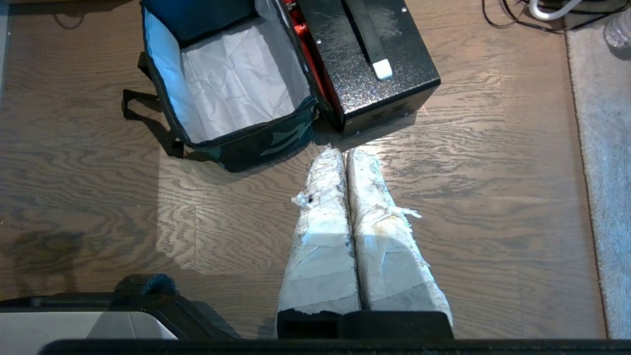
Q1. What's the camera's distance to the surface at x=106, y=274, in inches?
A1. 23.8 in

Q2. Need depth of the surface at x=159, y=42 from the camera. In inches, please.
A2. 20.7 in

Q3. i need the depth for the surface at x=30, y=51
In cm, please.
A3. 66.6 cm

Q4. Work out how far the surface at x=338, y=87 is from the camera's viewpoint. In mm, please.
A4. 486 mm

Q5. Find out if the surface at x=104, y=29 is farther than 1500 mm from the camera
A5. No

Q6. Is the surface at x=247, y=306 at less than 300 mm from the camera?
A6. No

